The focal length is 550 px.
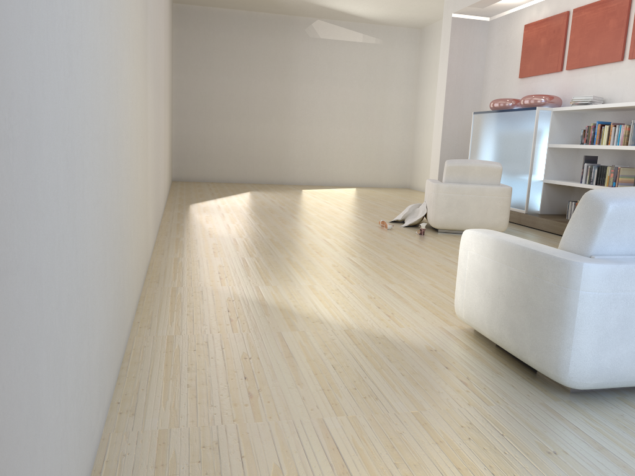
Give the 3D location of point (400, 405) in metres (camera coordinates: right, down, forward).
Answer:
(0.31, 0.64, 2.08)

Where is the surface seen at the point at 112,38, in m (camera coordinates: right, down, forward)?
(-0.73, -0.71, 1.96)

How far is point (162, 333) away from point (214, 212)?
14.8 ft

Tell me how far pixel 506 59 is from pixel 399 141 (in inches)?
156

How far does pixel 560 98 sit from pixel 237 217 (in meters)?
4.62

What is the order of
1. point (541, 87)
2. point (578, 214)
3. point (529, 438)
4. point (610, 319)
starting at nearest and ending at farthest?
1. point (529, 438)
2. point (610, 319)
3. point (578, 214)
4. point (541, 87)

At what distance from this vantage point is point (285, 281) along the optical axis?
384 cm

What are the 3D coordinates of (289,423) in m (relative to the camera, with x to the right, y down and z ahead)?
(-0.10, 0.64, 1.91)

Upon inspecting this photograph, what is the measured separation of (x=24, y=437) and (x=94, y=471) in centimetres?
78

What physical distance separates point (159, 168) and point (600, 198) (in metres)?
4.42

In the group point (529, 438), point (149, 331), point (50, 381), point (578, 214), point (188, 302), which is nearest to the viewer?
point (50, 381)

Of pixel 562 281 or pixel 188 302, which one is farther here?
pixel 188 302

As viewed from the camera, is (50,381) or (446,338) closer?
(50,381)

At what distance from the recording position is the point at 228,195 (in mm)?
9343

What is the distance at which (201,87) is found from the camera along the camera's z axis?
11.5 m

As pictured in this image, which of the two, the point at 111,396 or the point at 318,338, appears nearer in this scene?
the point at 111,396

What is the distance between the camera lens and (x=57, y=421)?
114 cm

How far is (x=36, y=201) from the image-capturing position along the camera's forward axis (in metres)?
0.97

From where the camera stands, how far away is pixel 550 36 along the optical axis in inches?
309

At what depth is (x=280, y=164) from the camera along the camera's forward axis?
479 inches

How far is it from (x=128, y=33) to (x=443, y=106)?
7871 millimetres

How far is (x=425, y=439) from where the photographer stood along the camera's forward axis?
185 cm

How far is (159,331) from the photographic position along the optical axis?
8.96 ft
